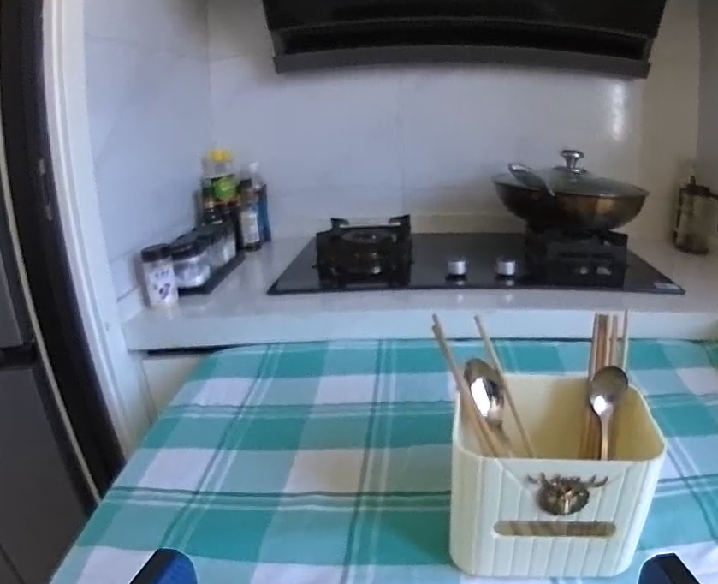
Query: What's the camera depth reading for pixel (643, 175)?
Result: 1225 mm
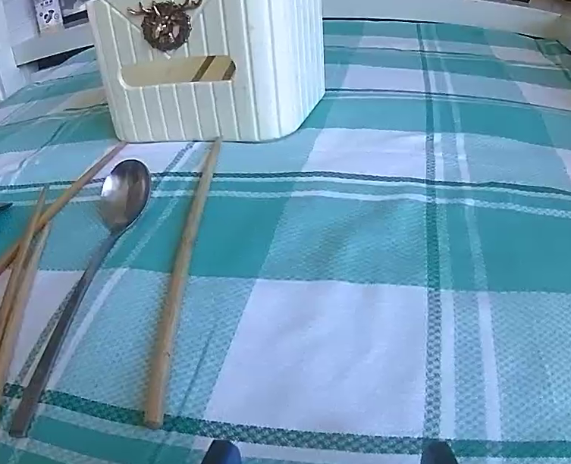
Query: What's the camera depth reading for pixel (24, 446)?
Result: 145 mm
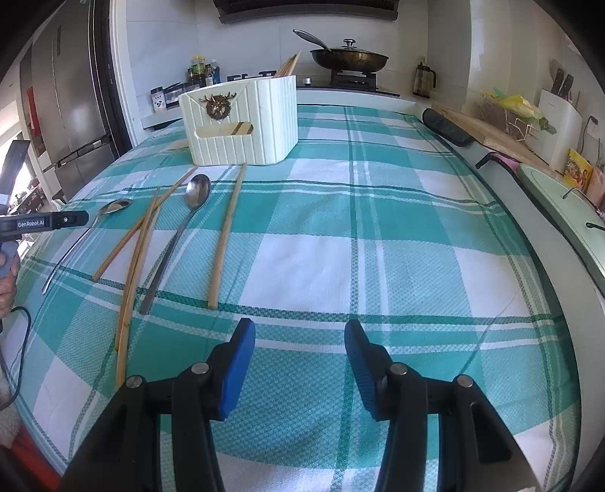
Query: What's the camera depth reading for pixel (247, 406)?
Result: 109 mm
